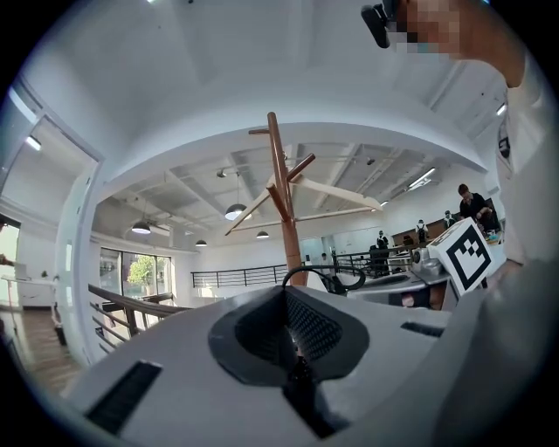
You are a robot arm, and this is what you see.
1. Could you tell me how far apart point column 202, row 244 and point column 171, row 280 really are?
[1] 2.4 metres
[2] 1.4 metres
1
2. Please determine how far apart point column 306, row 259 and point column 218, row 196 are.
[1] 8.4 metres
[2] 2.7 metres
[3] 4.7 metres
3
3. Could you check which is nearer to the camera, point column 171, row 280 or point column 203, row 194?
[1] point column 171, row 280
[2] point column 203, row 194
2
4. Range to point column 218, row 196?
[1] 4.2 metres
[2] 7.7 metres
1
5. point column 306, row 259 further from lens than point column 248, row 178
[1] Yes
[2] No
1
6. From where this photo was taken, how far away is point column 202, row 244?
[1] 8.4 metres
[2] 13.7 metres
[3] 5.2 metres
3
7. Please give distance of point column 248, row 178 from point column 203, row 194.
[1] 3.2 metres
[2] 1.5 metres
2
